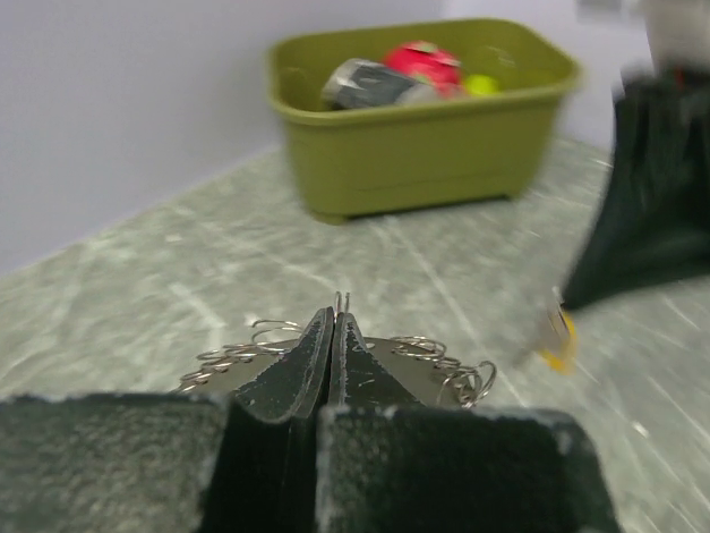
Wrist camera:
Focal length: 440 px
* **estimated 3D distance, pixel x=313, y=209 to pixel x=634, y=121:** 0.421 m.
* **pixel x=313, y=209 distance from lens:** 0.586 m.
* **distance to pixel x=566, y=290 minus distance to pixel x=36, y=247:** -0.319 m.
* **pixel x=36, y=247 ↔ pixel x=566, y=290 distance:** 0.626 m.
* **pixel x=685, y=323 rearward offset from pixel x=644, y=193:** 0.248 m.
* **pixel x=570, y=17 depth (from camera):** 0.687 m.
